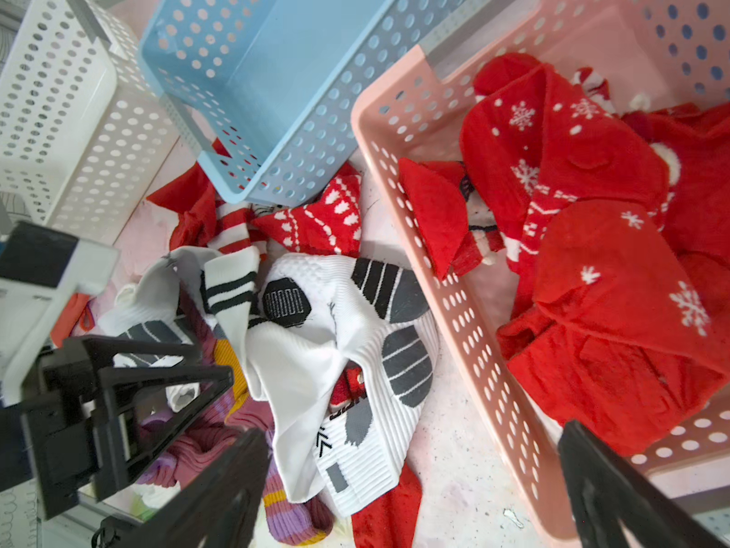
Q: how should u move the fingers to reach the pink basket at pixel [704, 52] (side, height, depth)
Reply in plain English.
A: That's 6.8 inches to the right, 4.5 inches up and 6.0 inches forward.
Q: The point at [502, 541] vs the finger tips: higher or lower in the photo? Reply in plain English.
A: In the photo, the point at [502, 541] appears lower than the finger tips.
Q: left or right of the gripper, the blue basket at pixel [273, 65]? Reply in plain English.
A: Pretty sure it's left.
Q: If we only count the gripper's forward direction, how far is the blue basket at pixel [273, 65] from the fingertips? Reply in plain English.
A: 13.1 inches along the approach axis.
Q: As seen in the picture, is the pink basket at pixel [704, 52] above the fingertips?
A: Yes.
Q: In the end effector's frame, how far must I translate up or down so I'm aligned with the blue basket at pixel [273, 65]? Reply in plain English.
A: The TCP, moving up or down in the tool frame to center on the blue basket at pixel [273, 65], needs to go 4.8 inches up.
